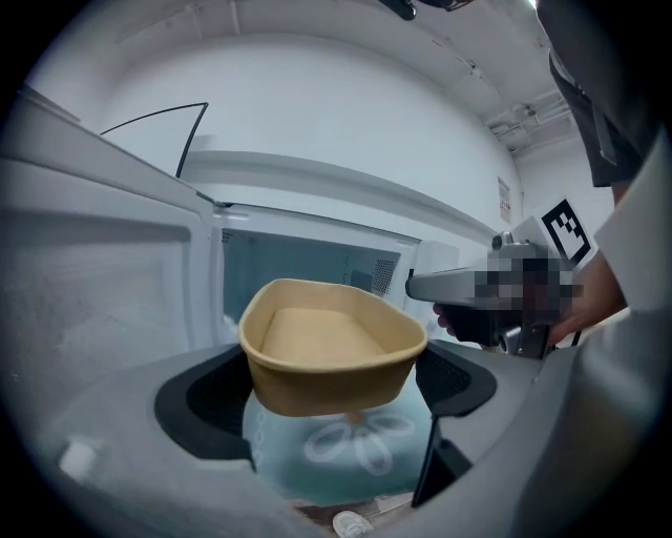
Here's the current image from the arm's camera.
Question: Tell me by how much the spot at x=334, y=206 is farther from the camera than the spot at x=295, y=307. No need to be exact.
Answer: About 83 centimeters.

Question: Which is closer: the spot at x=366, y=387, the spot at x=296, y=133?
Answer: The spot at x=366, y=387 sits closer.

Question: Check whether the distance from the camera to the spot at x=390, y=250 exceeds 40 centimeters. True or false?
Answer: false

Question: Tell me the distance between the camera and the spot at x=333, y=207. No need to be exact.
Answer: 102 centimeters, roughly.

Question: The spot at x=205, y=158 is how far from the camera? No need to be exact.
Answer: The depth is 72 centimeters.

